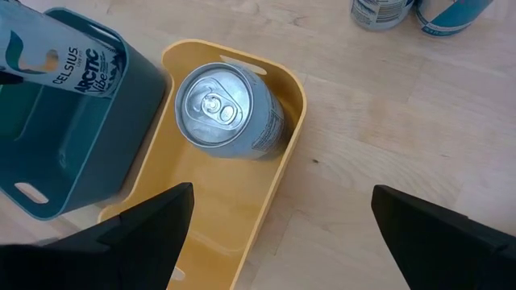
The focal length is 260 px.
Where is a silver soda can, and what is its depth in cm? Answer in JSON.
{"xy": [230, 117], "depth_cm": 16.2}
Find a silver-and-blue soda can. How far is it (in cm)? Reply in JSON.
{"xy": [51, 55], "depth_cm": 19.8}
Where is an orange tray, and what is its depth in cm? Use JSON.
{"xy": [235, 184], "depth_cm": 28.6}
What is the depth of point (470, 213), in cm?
22.6
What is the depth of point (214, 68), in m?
0.17
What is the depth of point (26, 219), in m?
0.37
